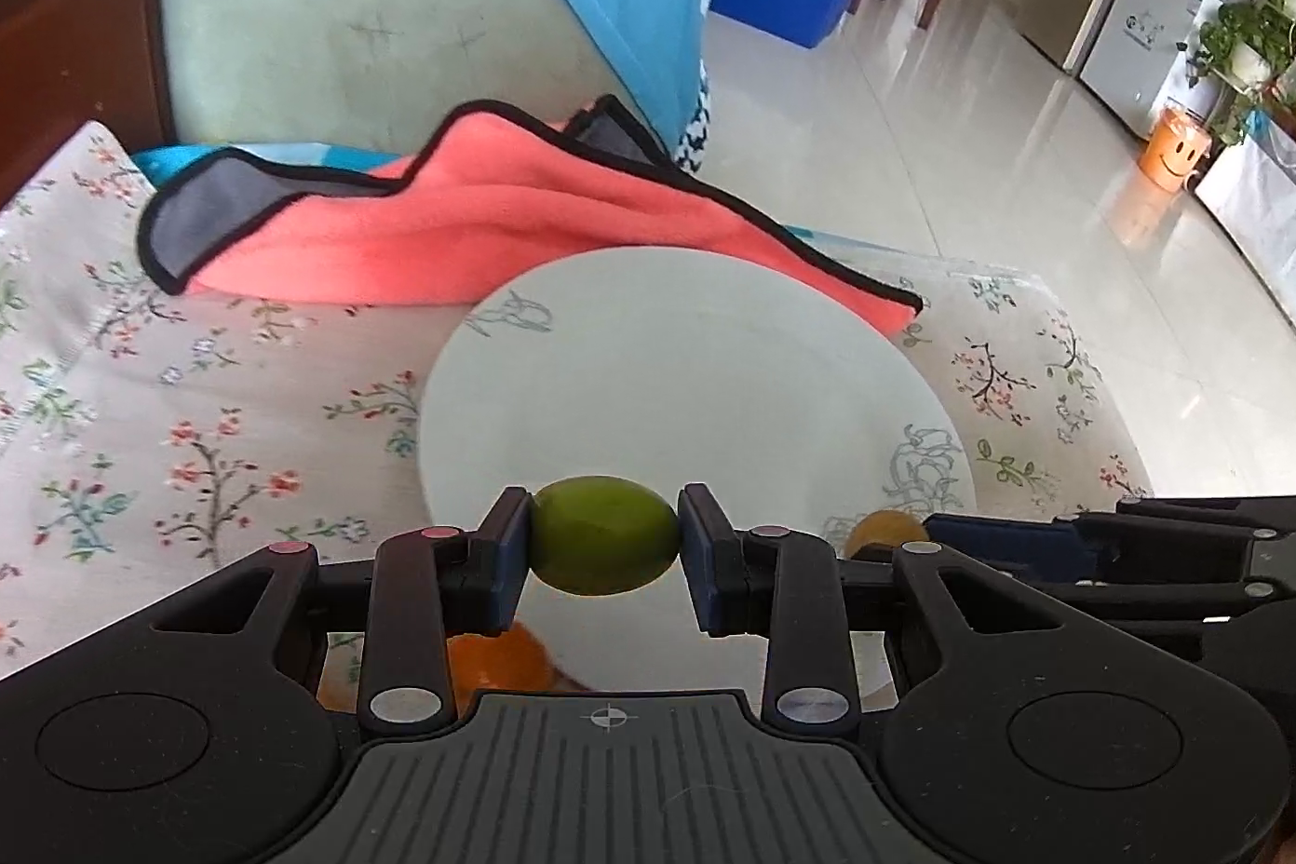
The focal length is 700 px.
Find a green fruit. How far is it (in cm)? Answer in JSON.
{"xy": [601, 534], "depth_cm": 13.2}
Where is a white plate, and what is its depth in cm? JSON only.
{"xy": [664, 370], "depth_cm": 27.2}
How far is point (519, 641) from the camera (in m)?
0.16
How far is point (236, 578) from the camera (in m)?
0.08
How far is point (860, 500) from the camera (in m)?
0.24
